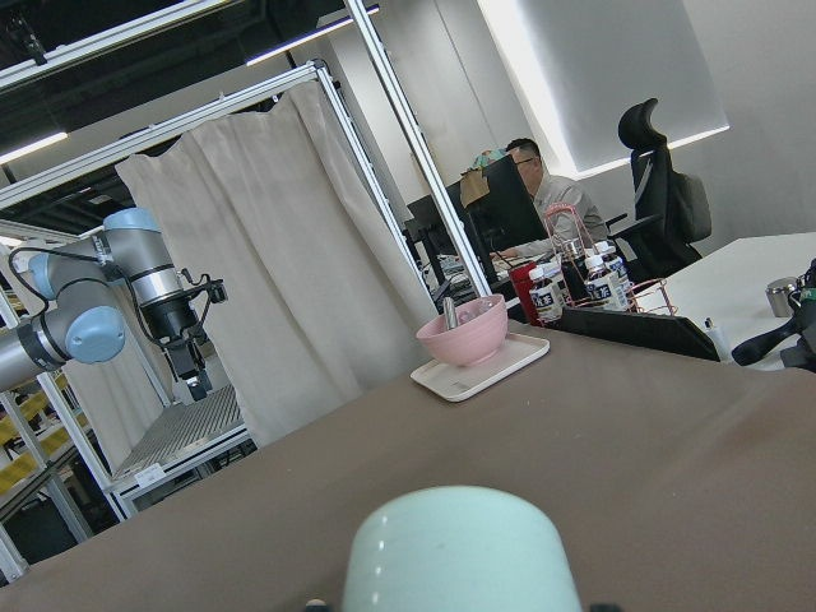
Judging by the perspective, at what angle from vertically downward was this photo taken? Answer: 82 deg
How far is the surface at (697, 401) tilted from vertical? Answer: 90 deg
